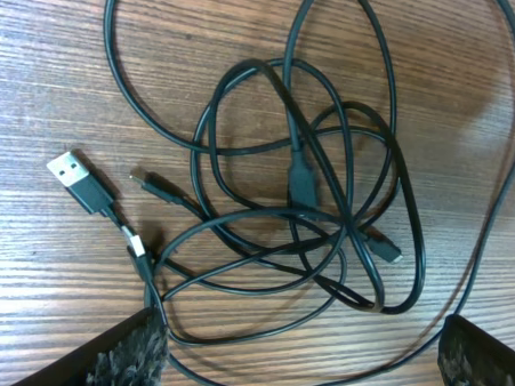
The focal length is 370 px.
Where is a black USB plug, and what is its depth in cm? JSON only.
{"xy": [85, 186], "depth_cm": 17.1}
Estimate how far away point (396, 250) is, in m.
0.25
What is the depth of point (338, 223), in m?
0.23
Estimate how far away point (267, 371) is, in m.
0.26
